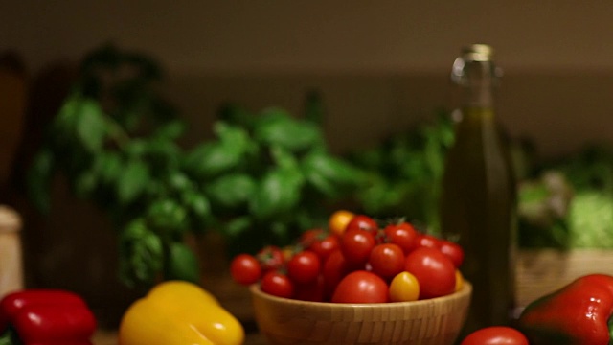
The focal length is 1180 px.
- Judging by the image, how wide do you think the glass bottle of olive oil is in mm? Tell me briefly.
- roughly 66 millimetres
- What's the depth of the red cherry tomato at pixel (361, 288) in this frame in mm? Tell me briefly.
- About 921 millimetres from the camera.
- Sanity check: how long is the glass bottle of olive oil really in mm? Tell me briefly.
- 252 millimetres end to end.
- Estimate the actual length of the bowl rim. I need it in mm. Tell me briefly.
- Around 181 millimetres long.
